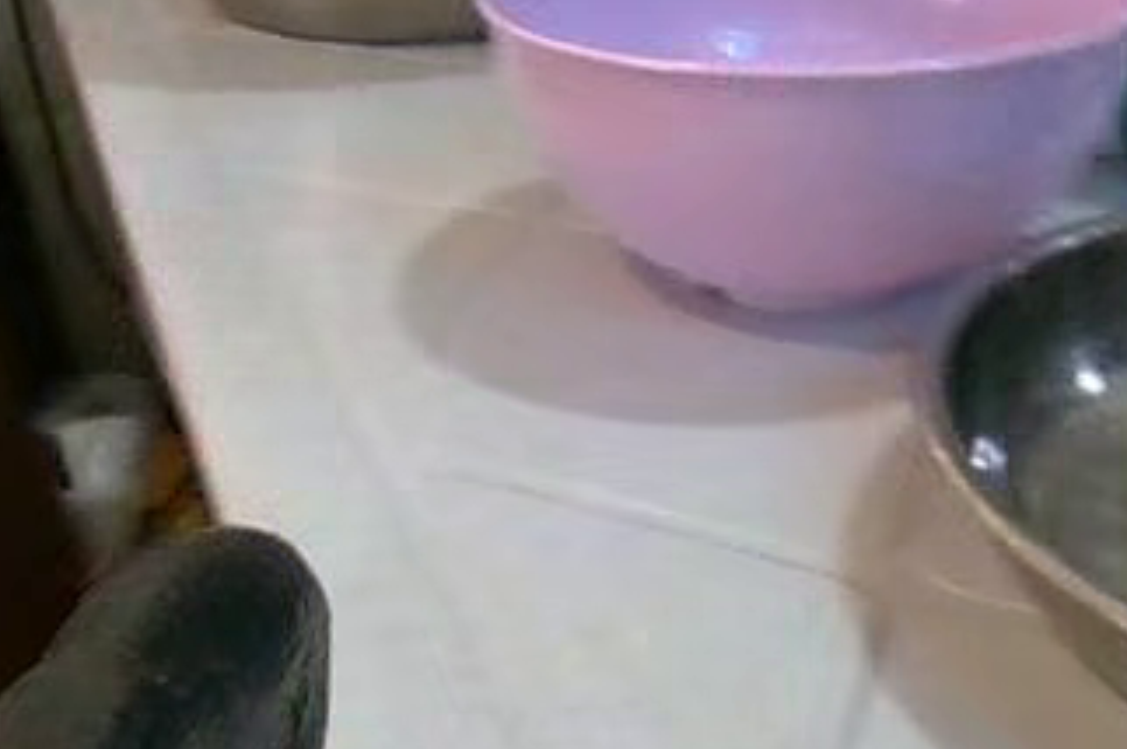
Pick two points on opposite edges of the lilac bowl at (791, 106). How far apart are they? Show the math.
True size ≈ 11.7 cm
Opposite edges: (523, 106), (1118, 106)
Apparent size = 1118 - 523 = 595 px
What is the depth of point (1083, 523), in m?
0.240
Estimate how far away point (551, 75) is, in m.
0.273
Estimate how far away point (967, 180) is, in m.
0.264
